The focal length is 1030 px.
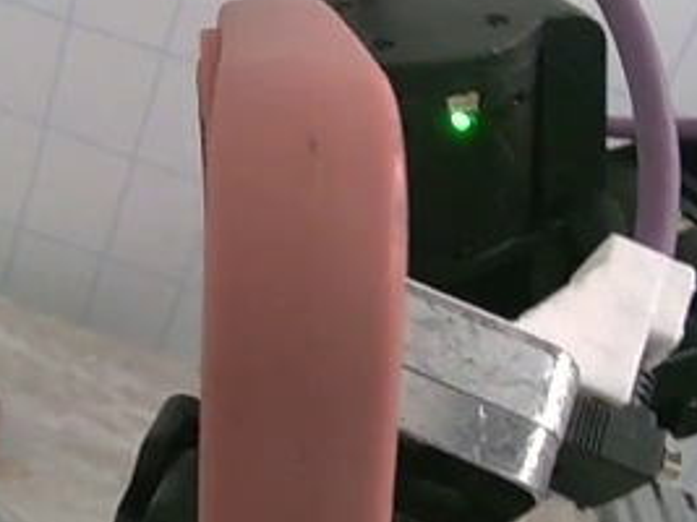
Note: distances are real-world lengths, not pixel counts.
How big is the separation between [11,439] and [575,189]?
17.92 inches

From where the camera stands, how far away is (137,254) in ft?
2.62

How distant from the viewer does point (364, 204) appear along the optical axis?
58mm

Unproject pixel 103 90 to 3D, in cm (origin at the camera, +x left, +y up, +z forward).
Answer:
(18.3, 12.7, 74.8)

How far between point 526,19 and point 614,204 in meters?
0.06

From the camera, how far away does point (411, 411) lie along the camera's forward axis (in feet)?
0.50

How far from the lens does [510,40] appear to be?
0.23 meters

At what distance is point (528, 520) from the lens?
74.1 centimetres

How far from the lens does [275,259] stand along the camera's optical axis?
0.06 meters

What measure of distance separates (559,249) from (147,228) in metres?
0.57

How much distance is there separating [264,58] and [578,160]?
0.660 feet

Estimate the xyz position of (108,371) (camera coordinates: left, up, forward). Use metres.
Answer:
(0.168, -0.077, 0.707)

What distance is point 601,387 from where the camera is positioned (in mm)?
165

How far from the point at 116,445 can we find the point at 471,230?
45.3 centimetres

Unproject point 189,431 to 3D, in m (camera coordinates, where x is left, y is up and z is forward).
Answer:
(0.032, -0.034, 0.205)

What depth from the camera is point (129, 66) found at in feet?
2.43

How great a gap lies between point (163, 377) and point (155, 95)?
0.21m

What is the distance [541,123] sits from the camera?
24.6cm
